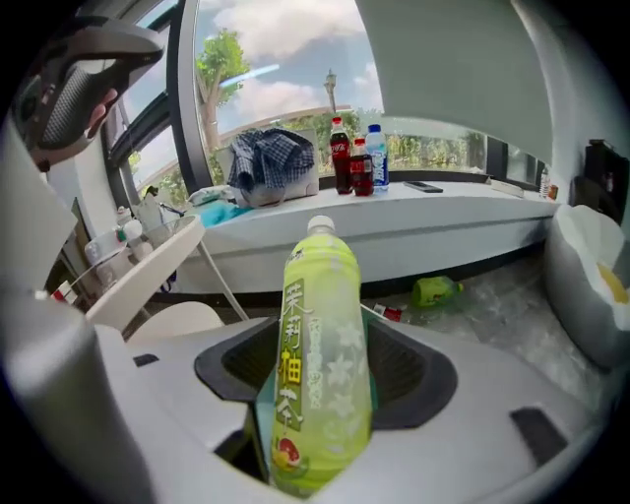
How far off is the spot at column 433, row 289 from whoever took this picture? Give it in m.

0.417m

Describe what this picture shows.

A wide-angle view shows a yellow-green drink bottle with a white cap held up close by a grey gripper, with a windowsill behind it holding cola bottles, a blue-labelled bottle and a box with a checked cloth, and another green bottle lying on the floor.

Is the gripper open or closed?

The gripper is partly open, with its jaws around something.

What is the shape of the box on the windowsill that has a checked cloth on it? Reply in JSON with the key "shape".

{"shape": "rectangular"}

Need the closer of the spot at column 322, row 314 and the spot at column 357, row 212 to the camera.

The spot at column 322, row 314

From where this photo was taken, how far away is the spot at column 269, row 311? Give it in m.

0.561m

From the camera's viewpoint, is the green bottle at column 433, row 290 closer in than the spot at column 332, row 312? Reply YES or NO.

NO

